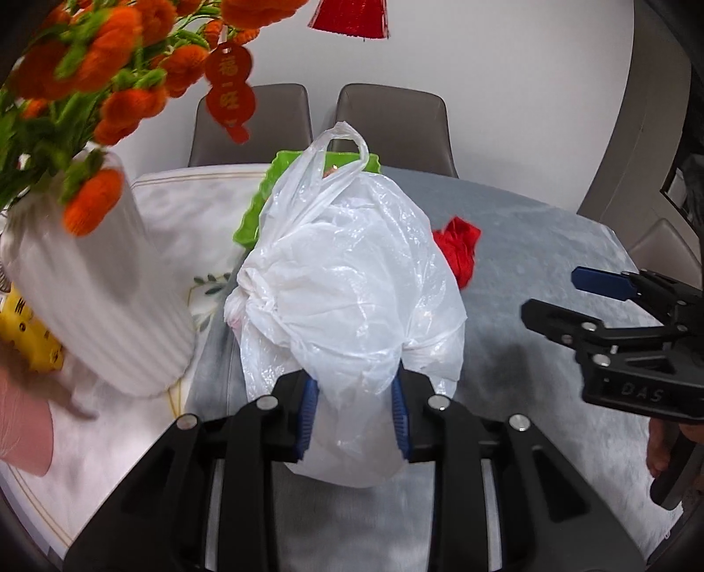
1. Is the surface at [452, 182] nearer to the camera than the surface at [425, 487], or the other way round?
The surface at [425, 487]
2. How far does the surface at [302, 443] lie from the point of view of this shot?
6.6cm
3. What distance is the surface at [365, 241] from the camera at?
11.0cm
4. Would the surface at [427, 299] be farther from the viewpoint than the surface at [485, 88]? (yes/no)
No
5. How far back from the lens is the surface at [207, 319]?
25.7cm
